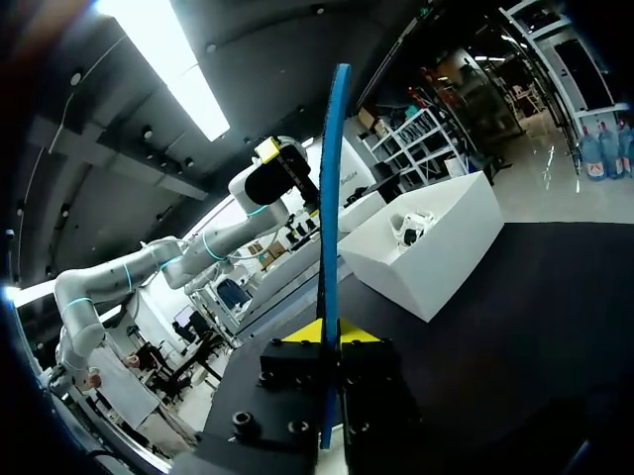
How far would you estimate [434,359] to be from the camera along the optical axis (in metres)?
0.24

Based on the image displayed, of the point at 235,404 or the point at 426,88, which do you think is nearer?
the point at 235,404

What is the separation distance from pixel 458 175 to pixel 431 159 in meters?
0.96

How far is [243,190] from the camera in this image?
1.453 ft

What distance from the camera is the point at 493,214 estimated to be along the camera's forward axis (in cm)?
34.7

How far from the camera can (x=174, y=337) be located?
3808 millimetres

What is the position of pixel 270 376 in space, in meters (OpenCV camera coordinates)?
(-0.024, 0.052, 0.067)

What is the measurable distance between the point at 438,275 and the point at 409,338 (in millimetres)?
121

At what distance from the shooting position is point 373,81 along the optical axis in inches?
128.19

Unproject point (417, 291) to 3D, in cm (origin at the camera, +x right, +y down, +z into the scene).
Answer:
(13.6, 7.6, 30.7)

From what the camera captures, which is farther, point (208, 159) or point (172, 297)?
point (172, 297)

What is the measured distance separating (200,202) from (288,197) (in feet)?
6.92

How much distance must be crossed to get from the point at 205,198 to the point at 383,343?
5.03 metres

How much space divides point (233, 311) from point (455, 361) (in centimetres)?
267.3

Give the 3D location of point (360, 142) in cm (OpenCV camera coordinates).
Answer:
(67.3, -243.2, 453.6)

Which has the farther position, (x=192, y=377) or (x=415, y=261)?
(x=192, y=377)

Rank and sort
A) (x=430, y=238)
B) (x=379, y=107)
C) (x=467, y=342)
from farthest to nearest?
(x=379, y=107) → (x=430, y=238) → (x=467, y=342)

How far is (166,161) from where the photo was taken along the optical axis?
7.787 feet

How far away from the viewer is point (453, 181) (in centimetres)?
43.3

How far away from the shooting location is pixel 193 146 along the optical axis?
9.217ft

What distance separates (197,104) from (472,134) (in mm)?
3636

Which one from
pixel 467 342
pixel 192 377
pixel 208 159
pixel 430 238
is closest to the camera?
pixel 467 342

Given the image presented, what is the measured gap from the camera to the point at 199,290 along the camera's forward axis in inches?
61.08
